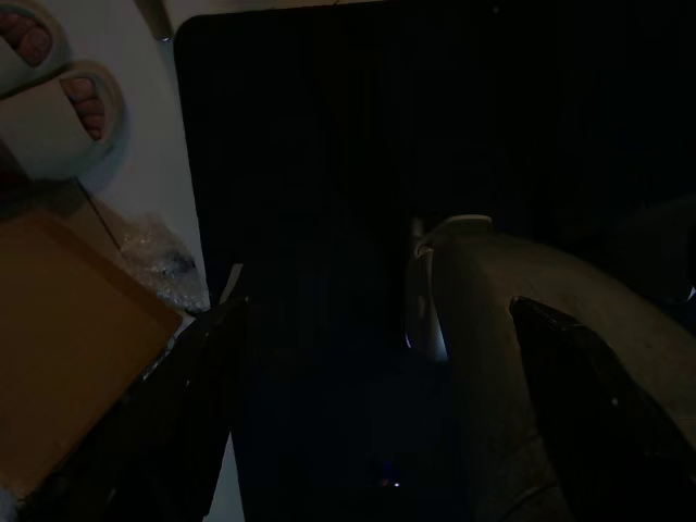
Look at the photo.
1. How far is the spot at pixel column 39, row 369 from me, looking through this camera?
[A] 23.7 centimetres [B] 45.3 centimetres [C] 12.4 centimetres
B
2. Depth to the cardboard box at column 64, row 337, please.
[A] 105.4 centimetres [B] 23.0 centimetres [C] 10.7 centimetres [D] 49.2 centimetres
D
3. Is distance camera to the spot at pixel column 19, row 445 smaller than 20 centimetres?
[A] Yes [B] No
B
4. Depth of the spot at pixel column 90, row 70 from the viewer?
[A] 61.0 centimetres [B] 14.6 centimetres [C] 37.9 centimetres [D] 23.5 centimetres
A
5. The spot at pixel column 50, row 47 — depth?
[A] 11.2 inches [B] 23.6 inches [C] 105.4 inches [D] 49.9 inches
B
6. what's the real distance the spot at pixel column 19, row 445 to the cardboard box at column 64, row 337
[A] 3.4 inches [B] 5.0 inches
B
